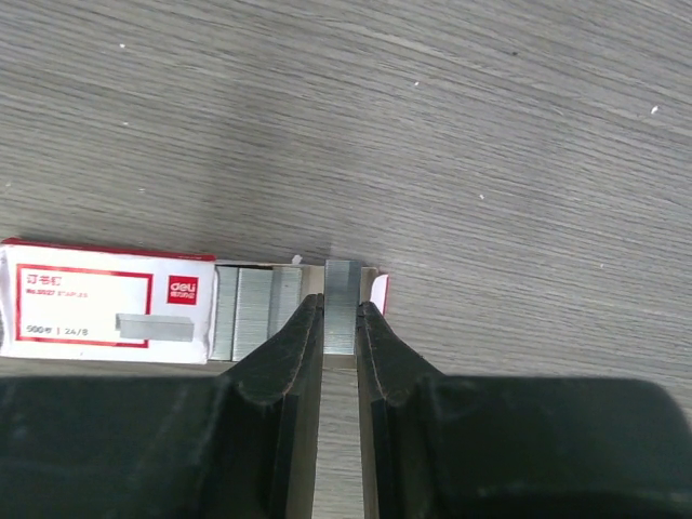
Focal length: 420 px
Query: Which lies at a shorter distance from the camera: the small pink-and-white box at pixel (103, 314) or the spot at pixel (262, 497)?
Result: spot at pixel (262, 497)
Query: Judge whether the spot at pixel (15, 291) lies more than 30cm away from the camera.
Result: No.
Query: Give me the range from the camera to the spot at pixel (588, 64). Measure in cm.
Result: 17.9
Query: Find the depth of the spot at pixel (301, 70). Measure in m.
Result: 0.157
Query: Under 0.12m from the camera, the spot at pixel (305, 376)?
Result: Yes.
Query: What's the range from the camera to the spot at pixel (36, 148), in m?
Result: 0.143
